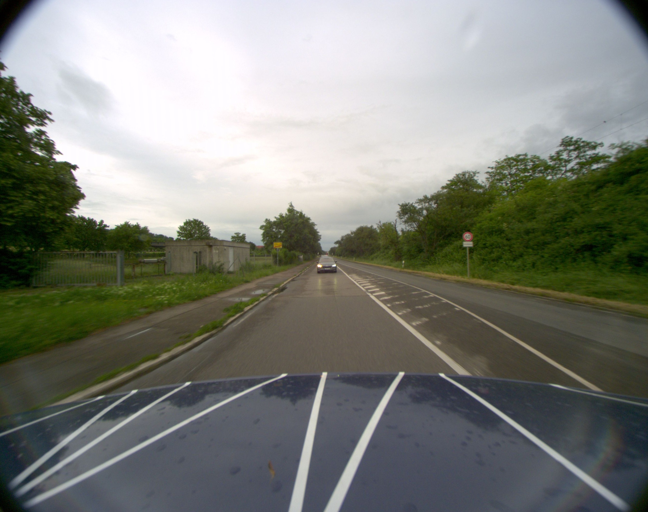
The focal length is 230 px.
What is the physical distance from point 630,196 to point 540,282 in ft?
20.4

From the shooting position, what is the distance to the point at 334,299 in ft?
28.9

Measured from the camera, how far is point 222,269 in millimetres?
21141

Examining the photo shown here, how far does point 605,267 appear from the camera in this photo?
30.7 ft

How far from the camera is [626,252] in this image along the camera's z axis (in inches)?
349

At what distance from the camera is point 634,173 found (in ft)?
36.6

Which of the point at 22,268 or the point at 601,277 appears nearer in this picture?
the point at 601,277

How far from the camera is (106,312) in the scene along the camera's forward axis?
5.79 metres

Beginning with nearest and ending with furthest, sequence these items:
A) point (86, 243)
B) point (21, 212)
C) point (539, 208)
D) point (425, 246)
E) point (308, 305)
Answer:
point (308, 305) → point (21, 212) → point (539, 208) → point (425, 246) → point (86, 243)

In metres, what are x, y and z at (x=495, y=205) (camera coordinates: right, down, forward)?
(18.52, -5.77, 24.73)

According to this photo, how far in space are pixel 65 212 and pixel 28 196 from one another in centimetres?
163

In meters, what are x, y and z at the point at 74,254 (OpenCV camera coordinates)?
(-12.74, -0.22, 11.56)

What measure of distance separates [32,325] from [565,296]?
14393 millimetres

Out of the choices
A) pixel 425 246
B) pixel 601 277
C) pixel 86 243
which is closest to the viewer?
pixel 601 277

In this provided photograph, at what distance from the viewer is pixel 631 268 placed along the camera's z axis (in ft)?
30.2

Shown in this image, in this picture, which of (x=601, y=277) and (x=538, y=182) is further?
(x=538, y=182)

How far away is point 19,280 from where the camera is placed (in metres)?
11.4

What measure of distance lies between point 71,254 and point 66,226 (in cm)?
242

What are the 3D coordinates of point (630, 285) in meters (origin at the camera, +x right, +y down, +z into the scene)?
(10.26, 0.91, 7.64)

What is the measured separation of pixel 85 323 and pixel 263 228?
37.0 meters

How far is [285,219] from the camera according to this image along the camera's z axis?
37.0 meters

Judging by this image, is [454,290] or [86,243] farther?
[86,243]

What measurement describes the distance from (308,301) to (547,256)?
12799mm
